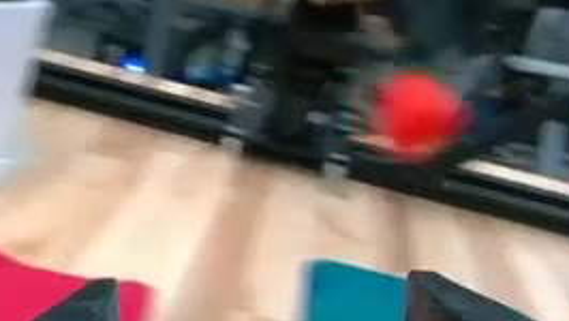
> Of the two, pixel [219, 270] and pixel [270, 212], which one is farther back?
pixel [270, 212]
> How far is pixel [159, 157] from where the picture was taken? A rough figure will do.
66 cm
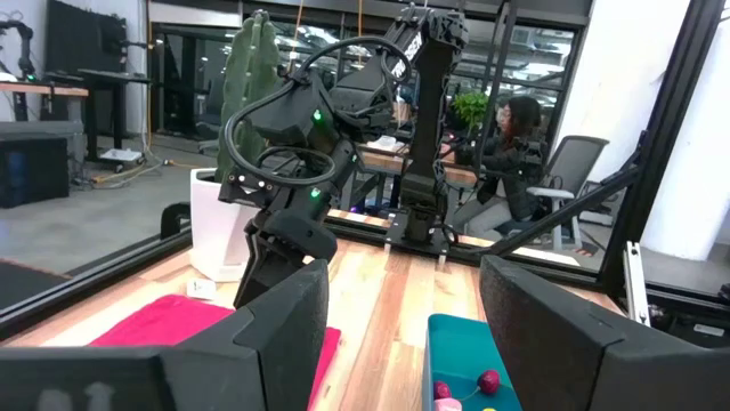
> Of the two, pixel [543, 94] and pixel [537, 323], which one is farther back?
pixel [543, 94]
> How far is pixel [537, 46] from where the picture was taken? A rough figure will do.
423 cm
